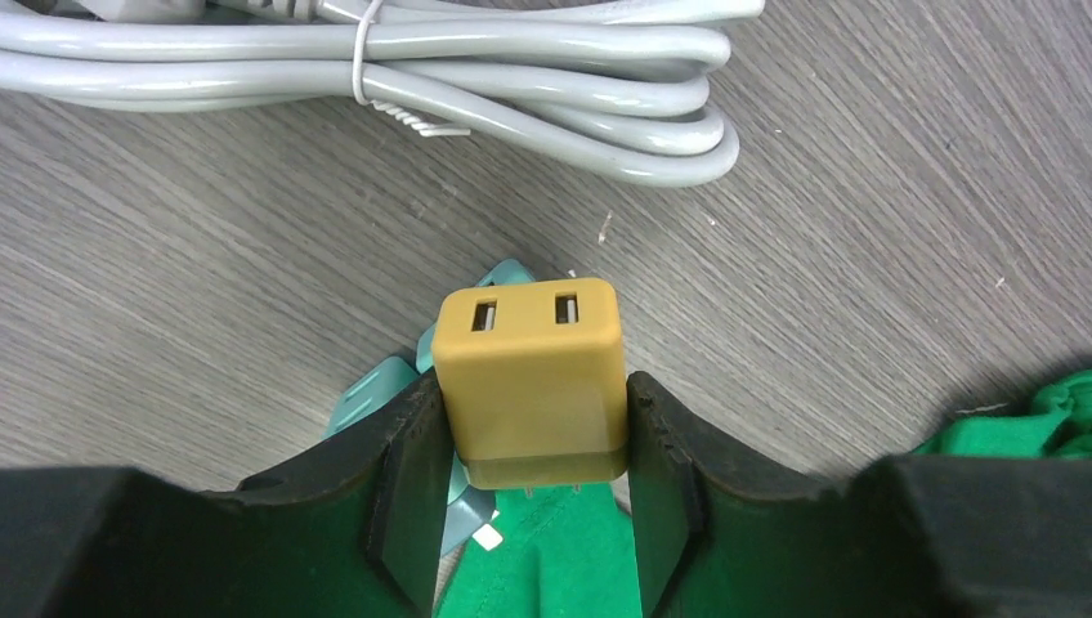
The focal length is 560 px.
The photo places the green cloth @ (559, 572) at a depth of 19.6 cm.
Measured across, the yellow plug @ (528, 337) comes to 3.8 cm.
distance from the green cloth @ (559, 572) to the yellow plug @ (528, 337) is roughly 12.1 cm
